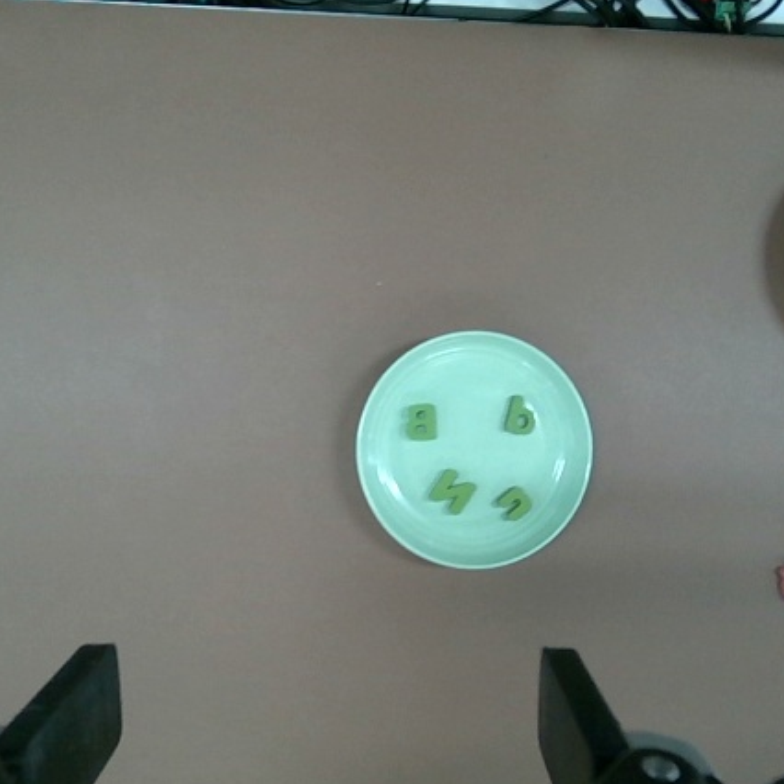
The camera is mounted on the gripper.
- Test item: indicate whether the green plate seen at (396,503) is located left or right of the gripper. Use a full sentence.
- Compared with the jaws, the green plate seen at (396,503) is off to the right.
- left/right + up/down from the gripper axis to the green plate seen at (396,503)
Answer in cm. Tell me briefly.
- Move 2.9 cm to the right and 5.0 cm down.
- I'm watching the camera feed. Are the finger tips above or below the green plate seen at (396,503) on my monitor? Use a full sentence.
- In the frame, the finger tips are below the green plate seen at (396,503).
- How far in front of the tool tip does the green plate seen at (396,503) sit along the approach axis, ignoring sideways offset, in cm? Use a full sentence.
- The green plate seen at (396,503) lies ahead of the gripper tips, along the gripper axis, by 44.4 cm.
